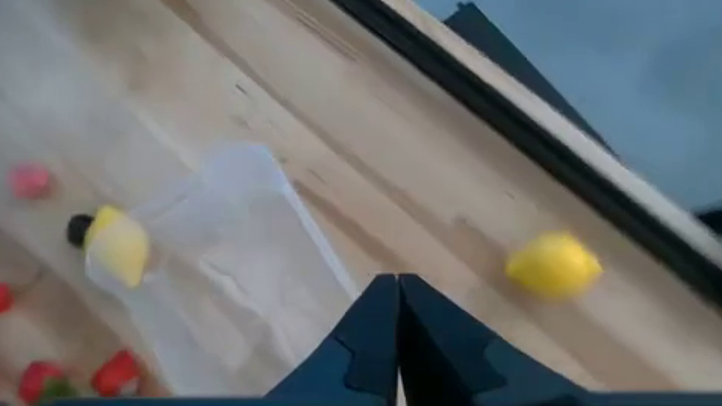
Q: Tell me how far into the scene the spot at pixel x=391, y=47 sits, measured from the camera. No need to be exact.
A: 42 centimetres
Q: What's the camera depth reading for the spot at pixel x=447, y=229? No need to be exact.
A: 39 centimetres
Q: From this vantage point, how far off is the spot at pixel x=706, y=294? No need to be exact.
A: 38 centimetres
